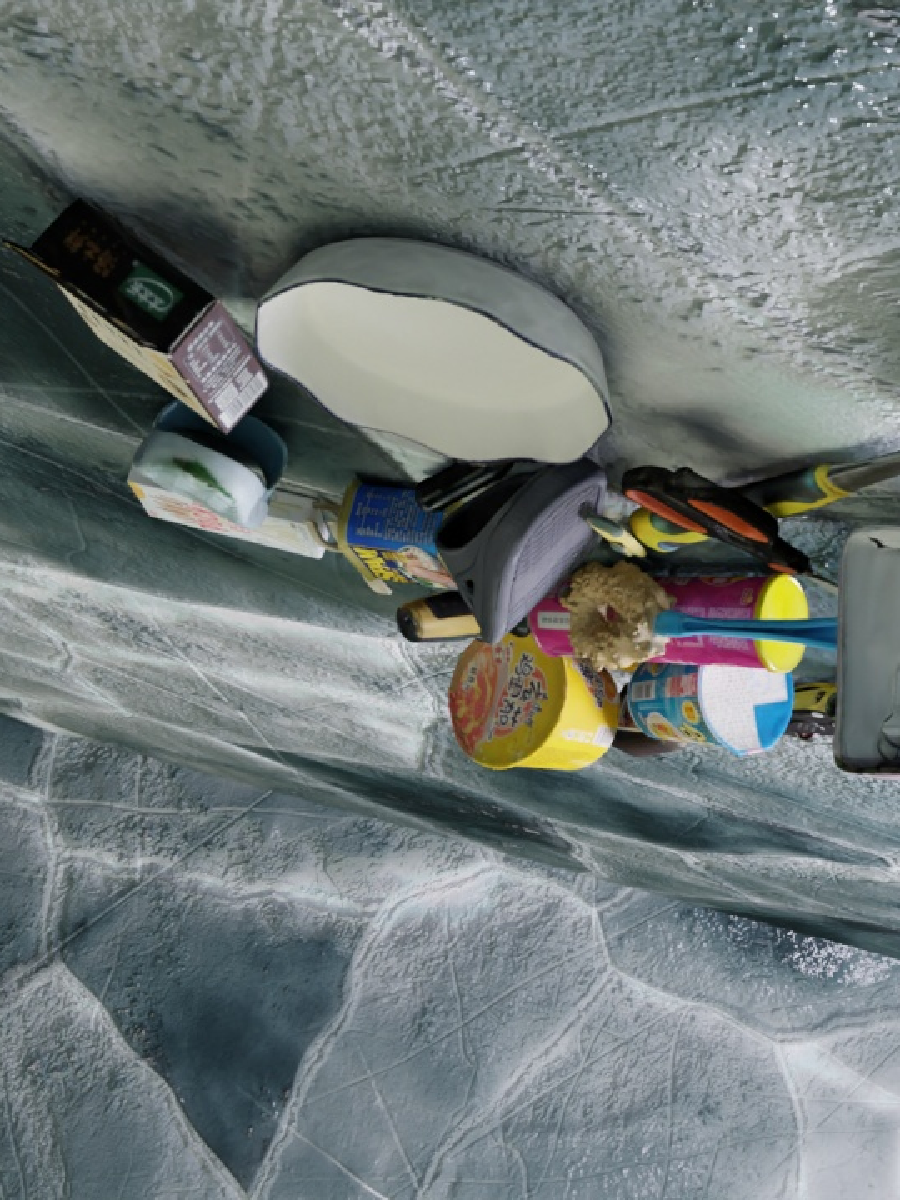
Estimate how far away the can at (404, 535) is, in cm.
116.2
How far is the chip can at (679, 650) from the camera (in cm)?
115.8
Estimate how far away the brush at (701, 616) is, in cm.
106.8
